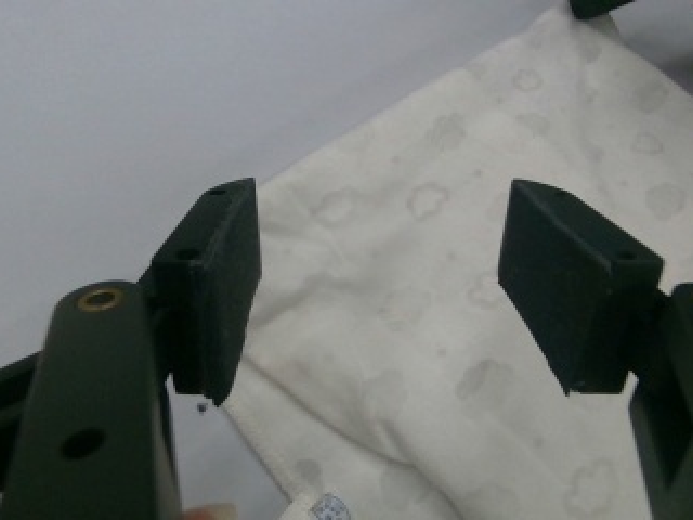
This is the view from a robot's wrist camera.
range offset point (85,115) behind point (382,367) - 1.6 in
point (371,261) distance from viewpoint - 7.1 in
farther from lens, point (128,347) or point (520,102) - point (520,102)
